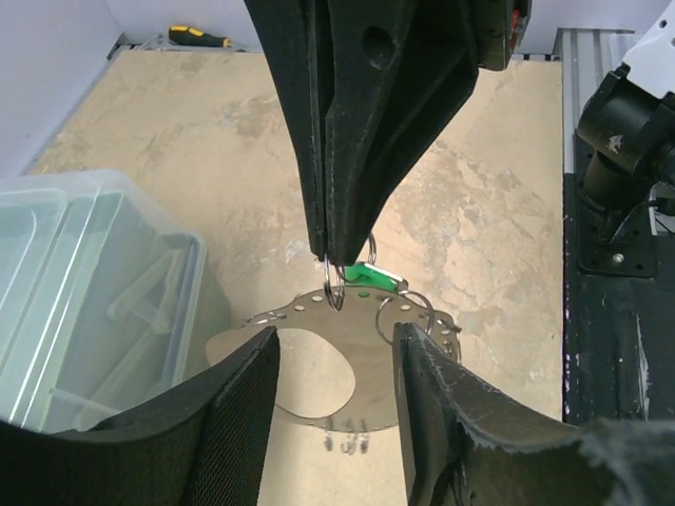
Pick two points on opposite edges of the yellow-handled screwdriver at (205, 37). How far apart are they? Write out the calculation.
Actual span ≈ 10.6 cm
Edge pixels: (167, 34), (228, 39)
Apparent span = √((228 − 167)² + (39 − 34)²) = 61 px
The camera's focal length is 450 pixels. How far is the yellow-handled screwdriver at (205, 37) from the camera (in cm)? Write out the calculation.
Distance = focal length × actual span ÷ apparent span = 450 × 10.6 ÷ 61 = 78.2 cm
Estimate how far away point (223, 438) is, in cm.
8.6
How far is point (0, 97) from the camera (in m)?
0.615
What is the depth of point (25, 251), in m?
0.267
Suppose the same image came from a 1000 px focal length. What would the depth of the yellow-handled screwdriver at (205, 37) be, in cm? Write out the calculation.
Distance = focal length × actual span ÷ apparent span = 1000 × 10.6 ÷ 61 = 173.8 cm
